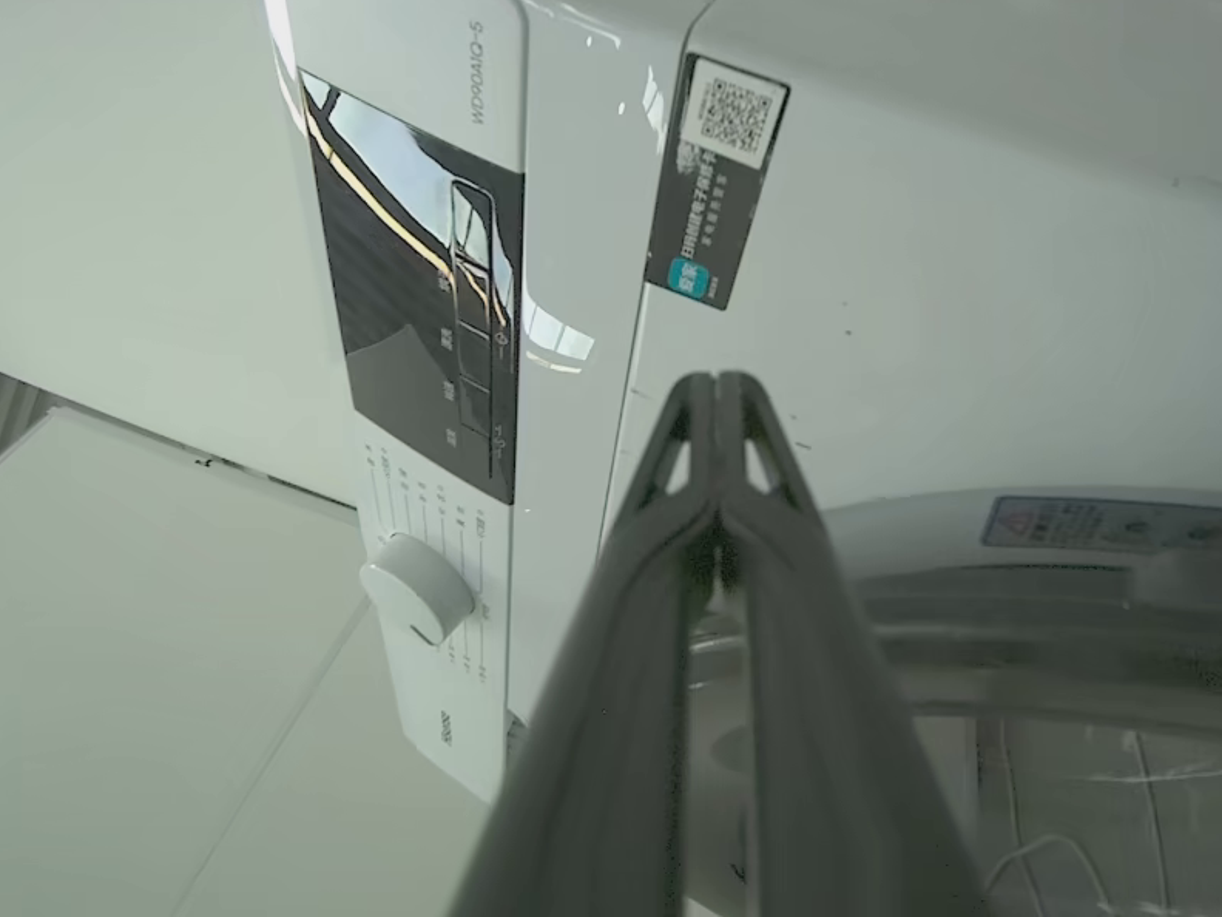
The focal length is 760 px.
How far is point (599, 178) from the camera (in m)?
0.21
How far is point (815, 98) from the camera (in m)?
0.18
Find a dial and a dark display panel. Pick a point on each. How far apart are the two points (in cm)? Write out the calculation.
Dial: pixel (415, 585), depth ≈ 36.1 cm
Dark display panel: pixel (412, 269), depth ≈ 26.3 cm
Difference across the image ≈ 14.5 cm
Depth difference = 36.1 − 26.3 = 9.8 cm
Straight-line distance = √(difference across the image² + depth difference²) = √(14.5² + 9.8²) = 17.5 cm
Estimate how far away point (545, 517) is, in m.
0.31
